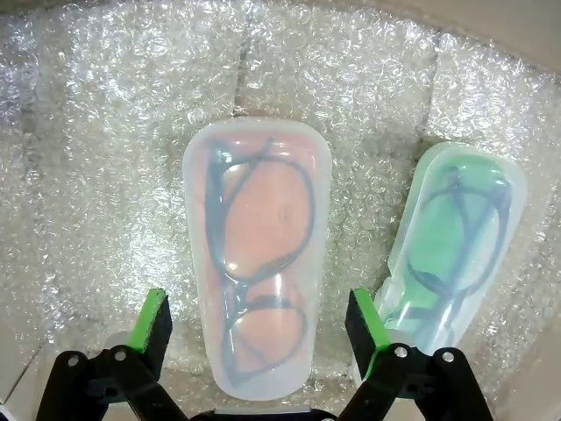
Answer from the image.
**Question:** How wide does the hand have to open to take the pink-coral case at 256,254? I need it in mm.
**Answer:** 68 mm

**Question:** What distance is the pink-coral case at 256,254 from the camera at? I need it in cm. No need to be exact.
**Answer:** 15 cm

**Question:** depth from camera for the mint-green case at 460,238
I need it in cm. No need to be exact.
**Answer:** 14 cm

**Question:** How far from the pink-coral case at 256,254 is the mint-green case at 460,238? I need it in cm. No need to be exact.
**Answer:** 10 cm

